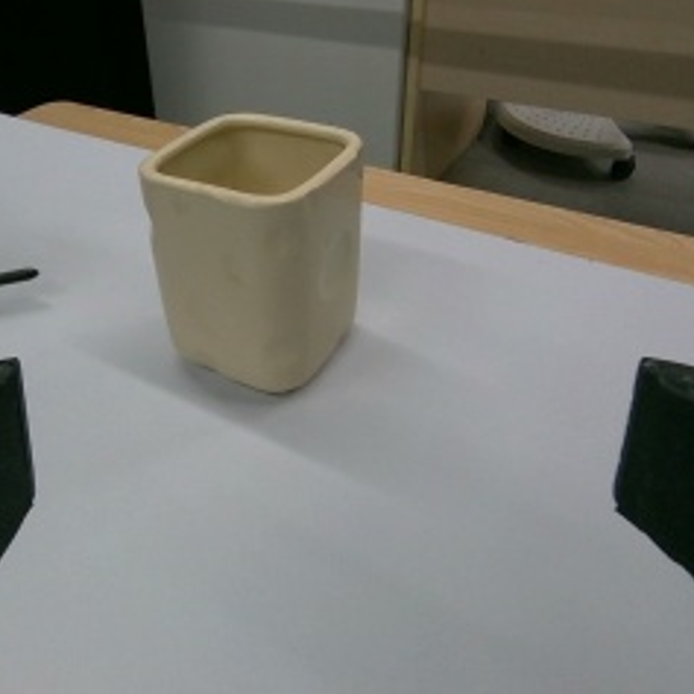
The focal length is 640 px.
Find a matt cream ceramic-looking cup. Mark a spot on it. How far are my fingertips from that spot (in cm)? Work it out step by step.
Where the fingertips would meet: pixel (315, 379), depth ≈ 11.2 cm
Matt cream ceramic-looking cup: pixel (218, 238), depth ≈ 25.7 cm
Forward = object depth - fingertip depth = 25.7 - 11.2 = 14.5 cm
Right of the fingertips ≈ -2.8 cm
Down from the fingertips ≈ -4.8 cm
Total distance = sqrt(forward^2 + right^2 + down^2) = sqrt(14.5^2 + (-2.8)^2 + (-4.8)^2) = 15.5 cm
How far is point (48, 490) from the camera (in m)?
0.276
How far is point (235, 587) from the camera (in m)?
0.236
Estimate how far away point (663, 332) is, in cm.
33.2
